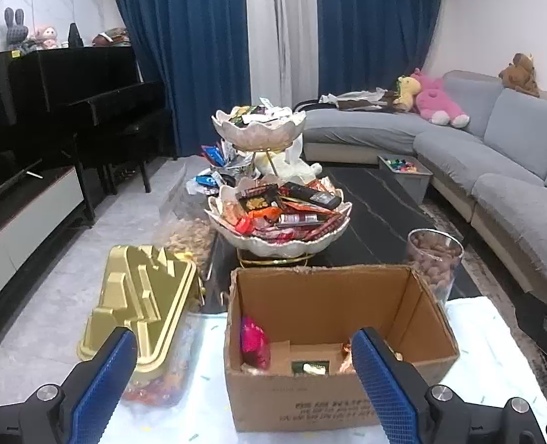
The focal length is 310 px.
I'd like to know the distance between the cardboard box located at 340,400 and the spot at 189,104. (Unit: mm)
2586 mm
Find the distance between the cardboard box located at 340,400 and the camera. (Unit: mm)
265 mm
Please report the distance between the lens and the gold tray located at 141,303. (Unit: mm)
327 mm
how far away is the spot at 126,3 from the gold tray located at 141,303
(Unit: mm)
2859 mm
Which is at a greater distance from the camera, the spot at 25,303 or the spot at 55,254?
The spot at 55,254
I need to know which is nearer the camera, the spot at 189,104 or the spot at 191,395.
The spot at 191,395
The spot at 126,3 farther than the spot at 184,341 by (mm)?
1586 mm
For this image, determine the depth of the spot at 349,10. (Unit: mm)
2118 mm
